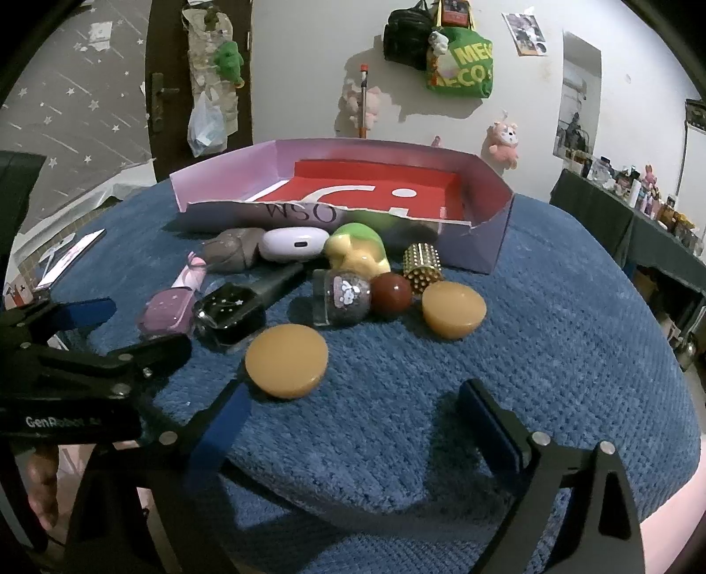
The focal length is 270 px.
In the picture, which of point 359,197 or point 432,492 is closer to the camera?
point 432,492

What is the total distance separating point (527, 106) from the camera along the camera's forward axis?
0.92 metres

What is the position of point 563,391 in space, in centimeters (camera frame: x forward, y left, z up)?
(11.3, -11.7, -4.7)

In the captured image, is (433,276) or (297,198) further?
(297,198)

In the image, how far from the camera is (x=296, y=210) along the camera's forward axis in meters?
0.20

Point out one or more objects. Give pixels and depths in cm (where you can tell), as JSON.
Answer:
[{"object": "green bag", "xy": [461, 66]}, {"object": "glitter jar", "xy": [345, 297], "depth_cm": 13.7}, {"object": "red ball", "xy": [392, 294], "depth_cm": 14.6}]

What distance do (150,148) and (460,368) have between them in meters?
1.08

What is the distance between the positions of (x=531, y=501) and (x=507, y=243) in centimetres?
26.1

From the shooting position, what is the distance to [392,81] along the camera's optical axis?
1019 millimetres

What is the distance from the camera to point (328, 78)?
3.468 ft

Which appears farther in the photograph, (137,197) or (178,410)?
(137,197)

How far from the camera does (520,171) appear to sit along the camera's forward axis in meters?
1.17

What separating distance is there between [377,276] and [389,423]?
0.08m

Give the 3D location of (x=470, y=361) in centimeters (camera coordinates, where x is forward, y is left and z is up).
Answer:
(13.3, -6.2, -2.9)

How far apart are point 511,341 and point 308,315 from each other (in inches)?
4.88

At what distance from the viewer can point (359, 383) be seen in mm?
124

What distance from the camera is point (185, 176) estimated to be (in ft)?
0.77

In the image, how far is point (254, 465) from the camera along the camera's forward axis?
0.09 meters
